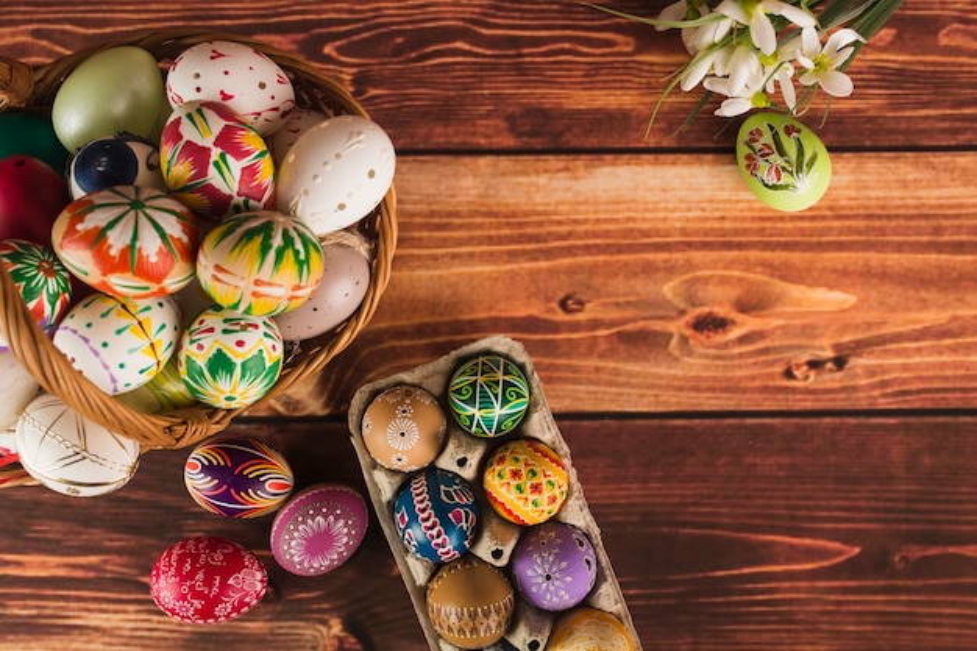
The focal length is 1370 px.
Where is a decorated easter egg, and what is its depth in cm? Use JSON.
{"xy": [128, 241], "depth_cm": 55.4}
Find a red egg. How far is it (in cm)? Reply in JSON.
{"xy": [208, 579], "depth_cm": 68.4}
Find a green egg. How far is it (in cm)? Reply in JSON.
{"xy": [108, 97], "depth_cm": 61.0}
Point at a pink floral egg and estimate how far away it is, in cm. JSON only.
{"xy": [216, 161], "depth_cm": 57.8}
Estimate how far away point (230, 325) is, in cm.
58.8
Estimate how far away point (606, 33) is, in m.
0.776
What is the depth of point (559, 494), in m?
0.673
